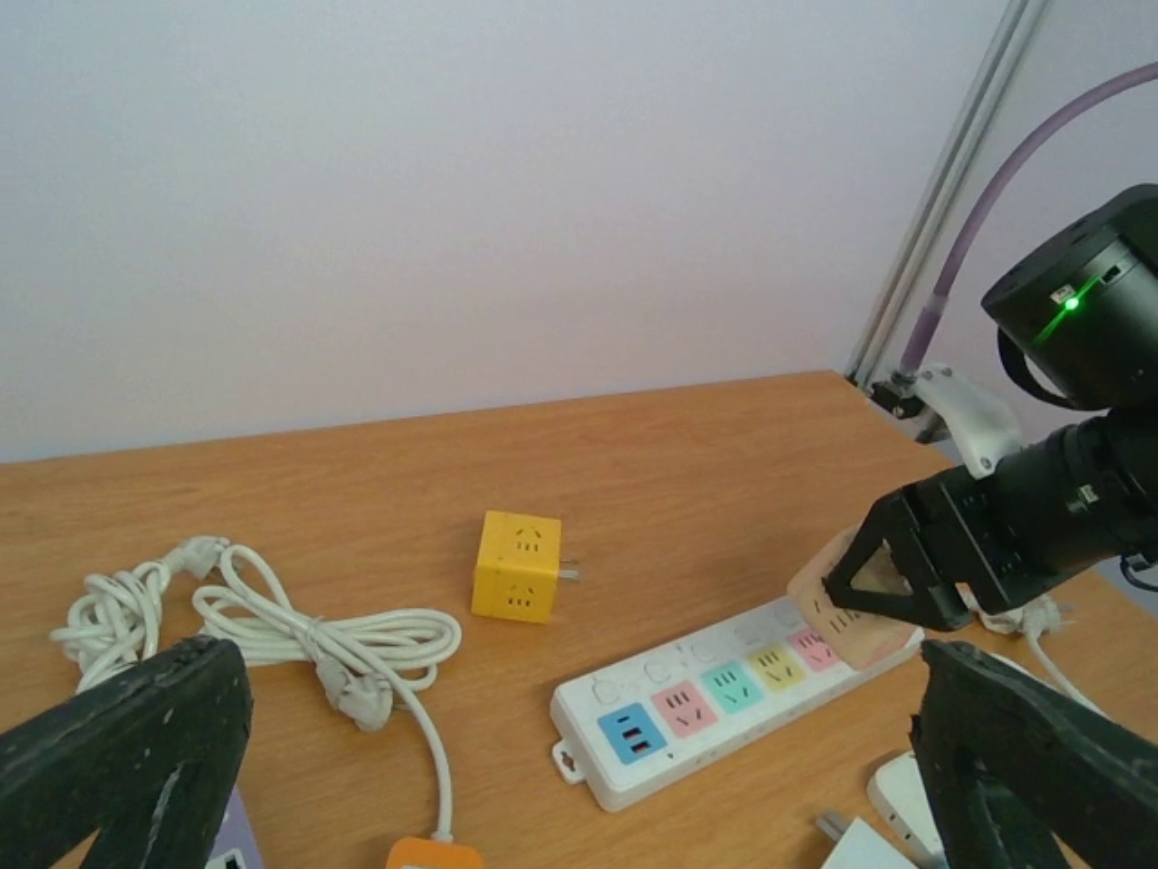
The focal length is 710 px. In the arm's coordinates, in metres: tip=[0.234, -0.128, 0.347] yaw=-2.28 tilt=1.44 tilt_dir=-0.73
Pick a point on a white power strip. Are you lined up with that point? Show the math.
White power strip: at (661, 714)
Going straight down, the gripper lands: below the image
Offset right in the image ≈ 0.107 m
Offset up in the image ≈ 0.217 m
Image right, in the arm's axes = (cos(yaw), sin(yaw)) = (cos(-2.28), sin(-2.28)) = (-0.651, -0.759)
Image up, in the arm's axes = (-sin(yaw), cos(yaw)) = (0.759, -0.651)
Move = offset right * image right + offset up * image up = 0.107 * (-0.651, -0.759) + 0.217 * (0.759, -0.651) = (0.095, -0.222) m
Target = tip + move = (0.234, -0.128) + (0.095, -0.222) = (0.329, -0.350) m
Distance to move = sqrt(0.095^2 + (-0.222)^2) = 0.241 m
Lined up (within 0.02 m)? 0.241 >= 0.02, so no
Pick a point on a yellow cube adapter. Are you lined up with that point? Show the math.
Yellow cube adapter: at (516, 571)
Going straight down, the gripper lands: below the image
Offset right in the image ≈ 0.003 m
Offset up in the image ≈ 0.299 m
Image right, in the arm's axes = (cos(yaw), sin(yaw)) = (cos(-2.28), sin(-2.28)) = (-0.651, -0.759)
Image up, in the arm's axes = (-sin(yaw), cos(yaw)) = (0.759, -0.651)
Move = offset right * image right + offset up * image up = 0.003 * (-0.651, -0.759) + 0.299 * (0.759, -0.651) = (0.225, -0.197) m
Target = tip + move = (0.234, -0.128) + (0.225, -0.197) = (0.459, -0.325) m
Distance to move = sqrt(0.225^2 + (-0.197)^2) = 0.299 m
Lined up (within 0.02 m)? 0.299 >= 0.02, so no
